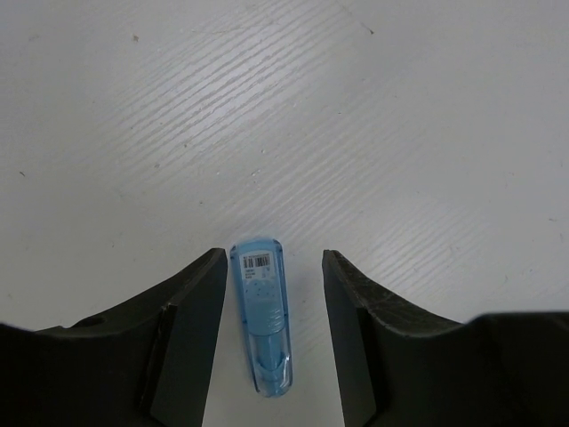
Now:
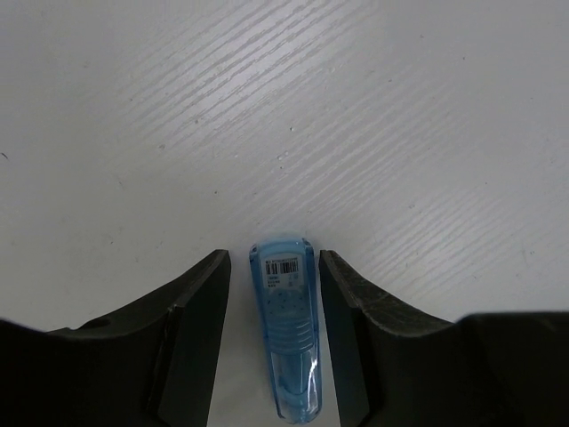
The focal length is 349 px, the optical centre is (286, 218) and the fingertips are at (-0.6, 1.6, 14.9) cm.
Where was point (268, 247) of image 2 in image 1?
[245, 246]
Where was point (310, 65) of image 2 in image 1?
[277, 101]
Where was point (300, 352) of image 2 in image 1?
[272, 333]
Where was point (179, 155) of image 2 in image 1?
[171, 172]
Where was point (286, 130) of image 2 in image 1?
[258, 152]
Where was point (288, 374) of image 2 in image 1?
[263, 353]
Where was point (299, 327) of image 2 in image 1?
[271, 312]
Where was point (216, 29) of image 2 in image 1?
[201, 73]
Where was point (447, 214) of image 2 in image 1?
[389, 218]
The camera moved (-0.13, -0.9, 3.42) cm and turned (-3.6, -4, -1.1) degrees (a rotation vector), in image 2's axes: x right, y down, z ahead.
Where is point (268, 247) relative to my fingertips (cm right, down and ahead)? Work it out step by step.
In image 1: (245, 246)
Lens distortion: small
Corrected for the turn = (245, 246) rotated by (3.6, 4, 1.1) degrees = (269, 223)
Shift in y = 223 - 247 = -24 px
Pixels from centre = 223 - 218 = 5 px
Depth = (focal length * move down - pixels from centre * move ahead) / shift = (349 * (-0.9) - 5 * 3.42) / (-24) = (-314.1 - 17.1) / (-24) = -331.2 / (-24) = 13.8 cm
Right of the camera = (x - centre x) * depth / focal length = (268 - 286) * 13.8 / 349 = -0.7 cm
Down from the camera = (y - centre y) * depth / focal length = (247 - 218) * 13.8 / 349 = 1.1 cm
From the fingertips = (right, down, depth) - fingertips = (-0.7, 1.1, 13.8) - (-0.6, 1.6, 14.9) = (-0.1, -0.5, -1.1) cm
Between the fingers? maybe
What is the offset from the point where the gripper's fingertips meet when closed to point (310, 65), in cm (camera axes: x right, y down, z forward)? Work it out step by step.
In image 1: (277, 101)
Lens distortion: small, but there's too little parallax to triangulate reliably
Estimated depth ≈ 14.3 cm
Right of the camera = (x - centre x) * depth / focal length = (310 - 286) * 14.3 / 349 = 1.0 cm
Down from the camera = (y - centre y) * depth / focal length = (65 - 218) * 14.3 / 349 = -6.3 cm
From the fingertips = (right, down, depth) - fingertips = (1.0, -6.3, 14.3) - (-0.6, 1.6, 14.9) = (1.6, -7.9, -0.6) cm
Between the fingers? no
